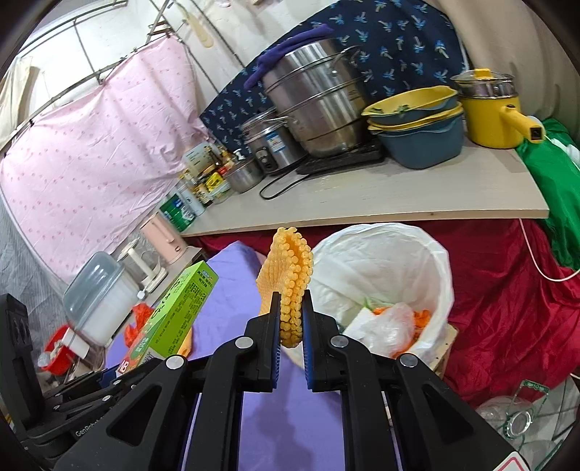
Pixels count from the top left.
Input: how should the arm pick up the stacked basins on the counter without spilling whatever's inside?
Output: grip both rims, keep level
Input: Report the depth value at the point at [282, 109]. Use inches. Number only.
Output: 21.7
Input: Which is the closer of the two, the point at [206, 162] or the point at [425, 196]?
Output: point at [425, 196]
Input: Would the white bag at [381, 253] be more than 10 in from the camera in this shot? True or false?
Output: True
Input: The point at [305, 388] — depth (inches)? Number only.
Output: 9.5
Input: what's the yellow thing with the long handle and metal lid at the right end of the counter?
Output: a cooking pot
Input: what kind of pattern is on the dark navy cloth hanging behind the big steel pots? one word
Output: floral
